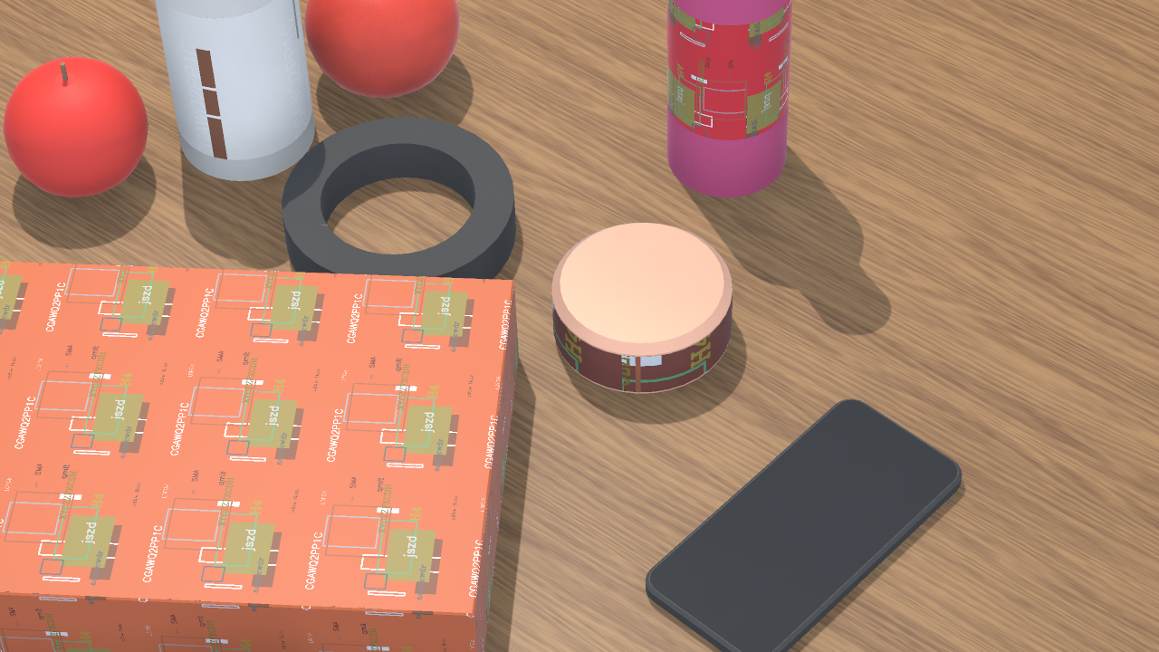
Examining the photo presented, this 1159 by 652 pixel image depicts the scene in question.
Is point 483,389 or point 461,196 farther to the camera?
point 461,196

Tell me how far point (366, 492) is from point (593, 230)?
9.24 inches

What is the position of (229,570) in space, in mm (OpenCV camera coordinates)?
(-148, 104, 1209)

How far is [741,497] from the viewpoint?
128.7 cm

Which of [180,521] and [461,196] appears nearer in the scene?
[180,521]

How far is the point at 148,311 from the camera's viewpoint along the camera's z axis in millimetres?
1310

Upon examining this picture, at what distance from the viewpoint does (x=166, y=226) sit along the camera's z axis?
1.421 metres

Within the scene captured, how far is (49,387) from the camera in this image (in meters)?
1.280

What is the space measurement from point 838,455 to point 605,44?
306 millimetres

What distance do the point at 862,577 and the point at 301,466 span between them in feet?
0.826

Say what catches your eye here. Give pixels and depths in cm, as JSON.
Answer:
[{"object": "can", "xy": [642, 307], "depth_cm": 133.0}]

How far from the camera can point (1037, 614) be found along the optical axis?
4.102 feet

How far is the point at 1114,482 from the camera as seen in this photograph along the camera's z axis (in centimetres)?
129.8

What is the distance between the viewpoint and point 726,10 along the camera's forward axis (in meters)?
1.332

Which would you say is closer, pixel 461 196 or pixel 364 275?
pixel 364 275

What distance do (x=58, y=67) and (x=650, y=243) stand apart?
30.7 cm

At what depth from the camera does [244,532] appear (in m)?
1.223

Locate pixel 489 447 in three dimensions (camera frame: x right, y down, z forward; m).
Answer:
(-0.039, 0.053, 1.251)
